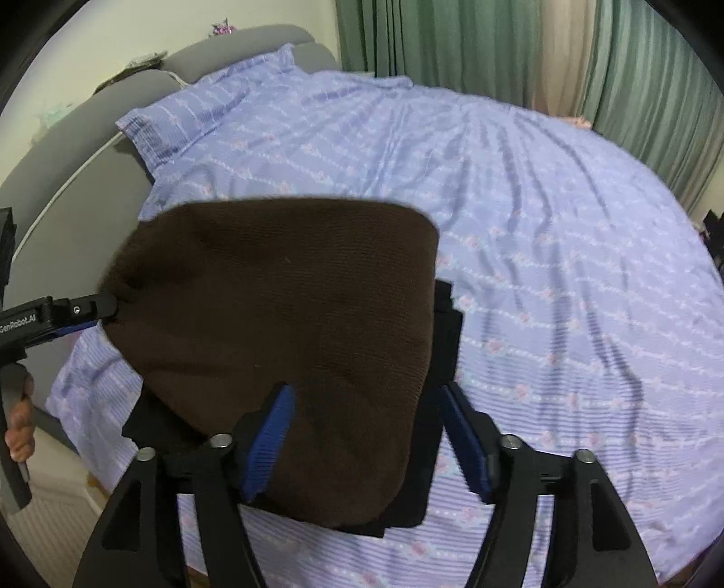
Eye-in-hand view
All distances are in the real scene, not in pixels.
distance from the spot at pixel x=360, y=348 to the spot at pixel x=539, y=264? -> roughly 13.6 inches
Tell me the distance from the camera to the spot at pixel x=360, y=348. -> That's 5.9 inches.
Please determine whether the spot at pixel x=466, y=115 is closer to the camera than the spot at pixel x=437, y=372. -> no
what's the real distance the spot at pixel x=260, y=251 to the spot at pixel x=437, y=372 -> Just about 6.7 inches.
Estimate how far from the lens the spot at pixel x=546, y=399 is. -> Approximately 10.5 inches.
Estimate the distance between the camera and the spot at pixel x=539, y=264. -> Estimated at 14.0 inches.
i need the depth for the spot at pixel x=260, y=251 -> The depth is 6.8 inches.
